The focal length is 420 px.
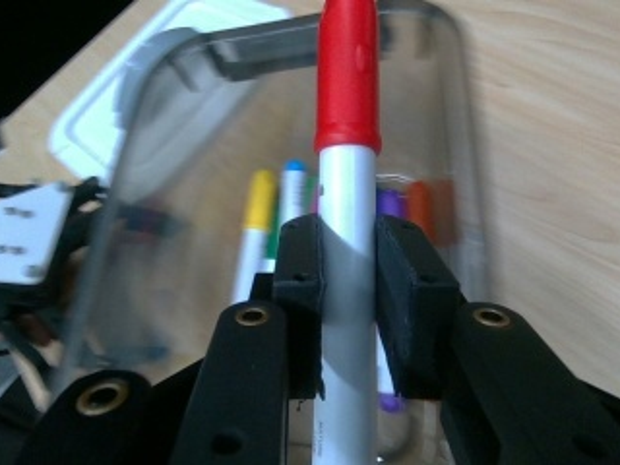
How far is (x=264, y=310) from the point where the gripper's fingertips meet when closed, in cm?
4.2

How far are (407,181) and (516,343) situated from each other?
24.2 centimetres

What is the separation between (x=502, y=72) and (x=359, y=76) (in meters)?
0.259

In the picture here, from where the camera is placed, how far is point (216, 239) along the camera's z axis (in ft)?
1.069

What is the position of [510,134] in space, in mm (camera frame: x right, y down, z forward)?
(139, -68, 292)

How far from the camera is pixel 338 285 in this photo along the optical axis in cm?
9.5

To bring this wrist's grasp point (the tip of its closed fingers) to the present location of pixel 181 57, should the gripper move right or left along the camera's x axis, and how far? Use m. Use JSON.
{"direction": "left", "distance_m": 0.077}

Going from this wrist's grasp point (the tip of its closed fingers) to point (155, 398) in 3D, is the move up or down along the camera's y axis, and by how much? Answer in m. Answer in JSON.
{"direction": "down", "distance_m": 0.018}

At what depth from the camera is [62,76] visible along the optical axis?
1.540ft

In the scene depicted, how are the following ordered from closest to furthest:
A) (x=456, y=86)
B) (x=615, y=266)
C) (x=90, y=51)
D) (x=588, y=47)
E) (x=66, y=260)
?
(x=456, y=86), (x=615, y=266), (x=66, y=260), (x=588, y=47), (x=90, y=51)

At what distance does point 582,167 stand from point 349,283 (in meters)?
0.246

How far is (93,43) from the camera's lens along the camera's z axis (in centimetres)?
47.8

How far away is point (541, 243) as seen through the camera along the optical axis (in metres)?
0.259

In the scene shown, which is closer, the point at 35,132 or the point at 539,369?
the point at 539,369

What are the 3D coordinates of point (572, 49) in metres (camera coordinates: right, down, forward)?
(0.190, -0.133, 0.305)

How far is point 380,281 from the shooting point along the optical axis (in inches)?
3.77

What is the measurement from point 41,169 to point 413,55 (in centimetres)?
38.2

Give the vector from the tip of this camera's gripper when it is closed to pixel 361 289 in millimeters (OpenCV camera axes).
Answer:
(4, 6, -17)

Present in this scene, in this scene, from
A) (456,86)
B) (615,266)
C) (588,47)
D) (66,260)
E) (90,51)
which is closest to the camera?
(456,86)

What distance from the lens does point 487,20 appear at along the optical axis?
0.335 metres

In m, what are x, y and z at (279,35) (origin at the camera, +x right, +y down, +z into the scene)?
(-0.016, -0.101, 0.216)

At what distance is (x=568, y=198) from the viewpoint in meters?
0.264

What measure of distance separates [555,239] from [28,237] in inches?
11.80

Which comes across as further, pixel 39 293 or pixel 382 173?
pixel 382 173

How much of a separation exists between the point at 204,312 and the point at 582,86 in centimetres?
30.9

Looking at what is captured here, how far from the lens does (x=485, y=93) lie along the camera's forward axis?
310mm

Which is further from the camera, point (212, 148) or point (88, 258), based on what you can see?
point (212, 148)
